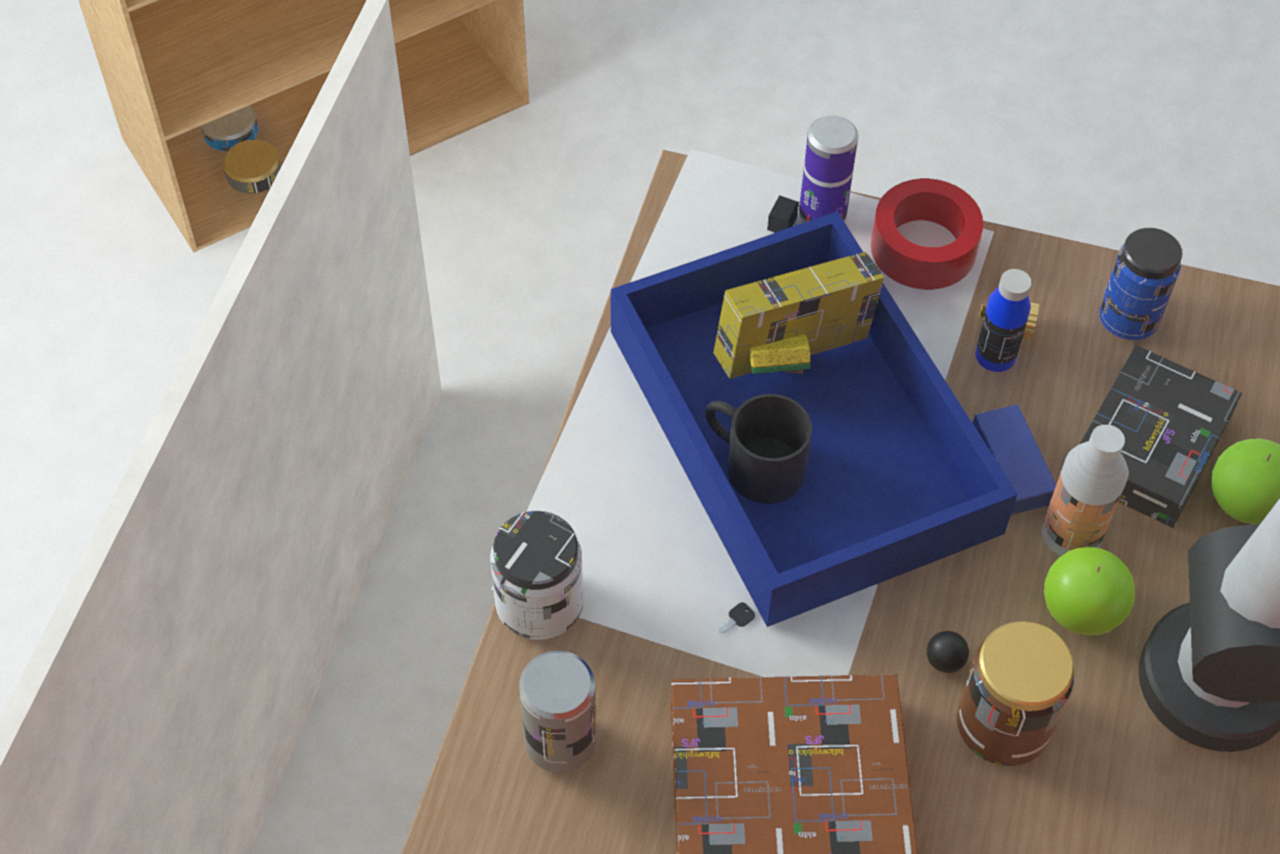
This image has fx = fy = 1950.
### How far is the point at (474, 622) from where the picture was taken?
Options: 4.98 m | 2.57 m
2.57 m

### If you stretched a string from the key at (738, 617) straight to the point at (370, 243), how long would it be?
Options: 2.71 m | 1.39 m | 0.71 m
0.71 m

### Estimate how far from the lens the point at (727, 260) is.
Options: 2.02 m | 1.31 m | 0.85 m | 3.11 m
2.02 m

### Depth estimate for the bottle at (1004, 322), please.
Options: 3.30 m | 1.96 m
1.96 m

